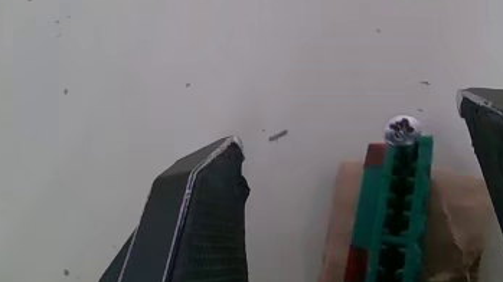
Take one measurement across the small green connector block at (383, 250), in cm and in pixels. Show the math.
Actual size ≈ 1.3 cm
Opposite edges: (349, 247), (424, 255)
Apparent size = √((424 − 349)² + (255 − 247)²) = 75 px
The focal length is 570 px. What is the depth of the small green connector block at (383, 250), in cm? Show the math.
Distance from the camera = focal length × actual size ÷ apparent size = 570 × 1.3 ÷ 75 = 9.9 cm
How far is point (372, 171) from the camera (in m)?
0.111
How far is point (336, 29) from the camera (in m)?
0.141
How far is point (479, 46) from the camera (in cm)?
12.8
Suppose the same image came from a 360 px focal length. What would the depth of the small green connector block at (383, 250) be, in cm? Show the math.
Distance from the camera = focal length × actual size ÷ apparent size = 360 × 1.3 ÷ 75 = 6.2 cm
